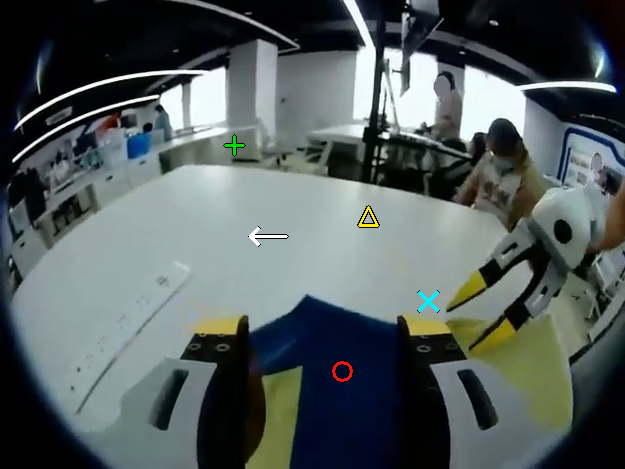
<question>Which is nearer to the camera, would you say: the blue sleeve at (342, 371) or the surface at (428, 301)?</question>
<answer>The blue sleeve at (342, 371)</answer>
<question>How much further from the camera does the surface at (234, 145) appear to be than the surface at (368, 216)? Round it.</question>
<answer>~2.27 m</answer>
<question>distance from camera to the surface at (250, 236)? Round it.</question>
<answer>~0.31 m</answer>
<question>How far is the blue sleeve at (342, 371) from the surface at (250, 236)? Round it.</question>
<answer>~0.24 m</answer>
